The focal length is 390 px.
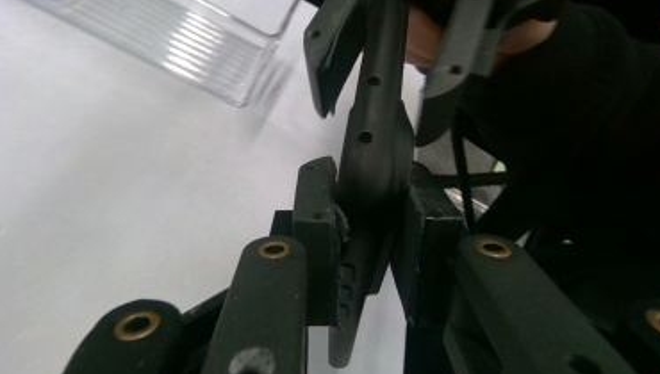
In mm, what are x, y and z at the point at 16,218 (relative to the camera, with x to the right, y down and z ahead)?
(-167, 17, 200)

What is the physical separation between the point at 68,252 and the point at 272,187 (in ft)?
0.444

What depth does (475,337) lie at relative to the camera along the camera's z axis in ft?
0.238

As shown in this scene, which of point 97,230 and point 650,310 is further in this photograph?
point 97,230

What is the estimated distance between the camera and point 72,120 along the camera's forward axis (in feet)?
0.808

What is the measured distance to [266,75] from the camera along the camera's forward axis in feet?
1.190

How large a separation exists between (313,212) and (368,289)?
3.3 cm

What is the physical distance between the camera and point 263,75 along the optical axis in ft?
1.181

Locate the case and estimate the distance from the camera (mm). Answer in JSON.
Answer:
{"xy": [379, 132], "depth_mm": 96}

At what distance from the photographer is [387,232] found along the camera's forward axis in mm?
95

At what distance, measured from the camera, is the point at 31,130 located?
9.04 inches

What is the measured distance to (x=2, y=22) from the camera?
0.263m

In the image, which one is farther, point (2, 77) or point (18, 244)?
point (2, 77)

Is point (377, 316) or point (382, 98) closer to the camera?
point (382, 98)

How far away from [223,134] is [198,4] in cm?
16.3

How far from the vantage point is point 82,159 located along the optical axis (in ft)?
0.771

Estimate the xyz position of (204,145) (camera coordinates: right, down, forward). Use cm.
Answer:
(-9.3, -3.1, 28.4)

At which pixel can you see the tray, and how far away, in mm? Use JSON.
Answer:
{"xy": [182, 25], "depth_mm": 345}

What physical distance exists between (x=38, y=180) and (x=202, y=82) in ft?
0.475
